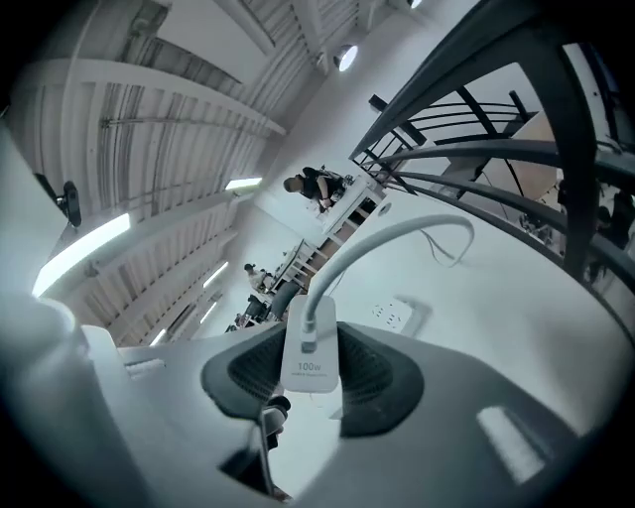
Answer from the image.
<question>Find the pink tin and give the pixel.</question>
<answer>no pink tin in view</answer>
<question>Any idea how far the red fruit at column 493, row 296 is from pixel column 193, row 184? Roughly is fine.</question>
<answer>red fruit not found</answer>
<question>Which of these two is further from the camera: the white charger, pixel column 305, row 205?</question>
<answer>pixel column 305, row 205</answer>
